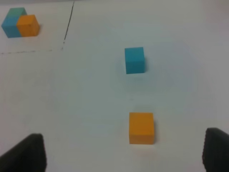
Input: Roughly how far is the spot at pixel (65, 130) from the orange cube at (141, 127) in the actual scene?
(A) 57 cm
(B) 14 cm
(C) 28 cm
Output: B
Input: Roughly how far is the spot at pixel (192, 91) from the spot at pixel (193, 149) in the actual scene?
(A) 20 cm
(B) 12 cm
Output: B
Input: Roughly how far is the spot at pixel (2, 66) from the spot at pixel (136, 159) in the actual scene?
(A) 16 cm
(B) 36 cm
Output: B
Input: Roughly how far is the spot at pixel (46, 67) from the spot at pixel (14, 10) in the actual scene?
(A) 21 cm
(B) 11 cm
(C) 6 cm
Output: A
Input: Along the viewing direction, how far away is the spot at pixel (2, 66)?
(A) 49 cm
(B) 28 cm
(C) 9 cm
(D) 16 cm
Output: A
